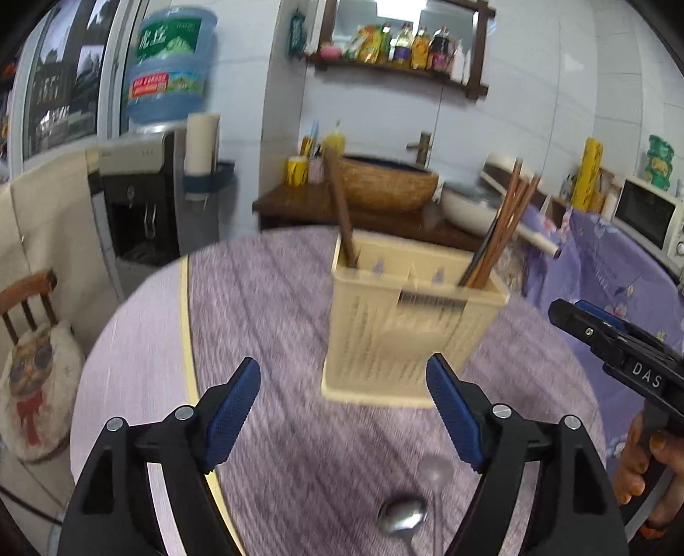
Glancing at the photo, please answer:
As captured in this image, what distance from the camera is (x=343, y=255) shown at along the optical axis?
0.222m

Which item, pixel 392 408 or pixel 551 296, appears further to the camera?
pixel 551 296

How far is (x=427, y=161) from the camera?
1054 millimetres

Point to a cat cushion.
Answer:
(36, 387)

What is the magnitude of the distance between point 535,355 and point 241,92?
99.4 cm

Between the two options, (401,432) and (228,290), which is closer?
(401,432)

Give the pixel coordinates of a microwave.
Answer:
[652,221]

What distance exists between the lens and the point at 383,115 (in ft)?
3.205

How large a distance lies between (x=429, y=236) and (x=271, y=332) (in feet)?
1.915

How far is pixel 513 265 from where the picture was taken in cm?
75.1

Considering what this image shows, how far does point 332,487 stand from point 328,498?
1.1cm

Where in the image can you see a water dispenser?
(167,169)

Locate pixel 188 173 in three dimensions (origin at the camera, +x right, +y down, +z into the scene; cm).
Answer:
(-40.5, -28.0, 58.6)

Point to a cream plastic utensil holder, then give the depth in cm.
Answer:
(407, 335), 20.2 cm

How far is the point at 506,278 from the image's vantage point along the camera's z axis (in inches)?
30.31

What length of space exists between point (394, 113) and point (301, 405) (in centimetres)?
112.6

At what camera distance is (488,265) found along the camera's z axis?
218mm

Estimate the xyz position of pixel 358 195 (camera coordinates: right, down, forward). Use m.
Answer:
(0.049, -0.251, 0.784)

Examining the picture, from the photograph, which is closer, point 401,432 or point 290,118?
point 401,432

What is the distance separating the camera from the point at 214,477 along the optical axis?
163mm

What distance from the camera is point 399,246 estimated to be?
236 millimetres
